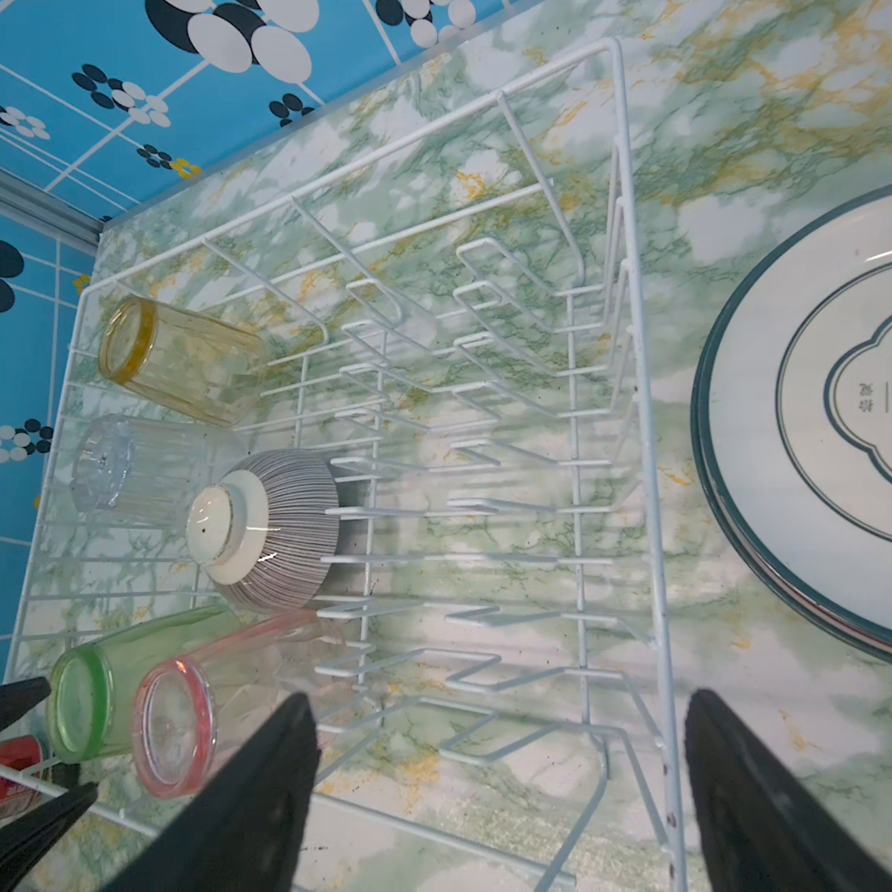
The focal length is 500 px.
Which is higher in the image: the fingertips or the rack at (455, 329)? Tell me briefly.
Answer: The rack at (455, 329) is higher in the image.
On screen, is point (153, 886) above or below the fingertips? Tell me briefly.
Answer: Point (153, 886) appears below the fingertips in the frame.
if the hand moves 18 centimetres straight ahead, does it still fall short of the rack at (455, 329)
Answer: yes
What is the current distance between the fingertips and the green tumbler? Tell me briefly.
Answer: That's about 30.4 centimetres.
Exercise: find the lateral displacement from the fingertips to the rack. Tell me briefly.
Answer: Close to 2.7 centimetres left.
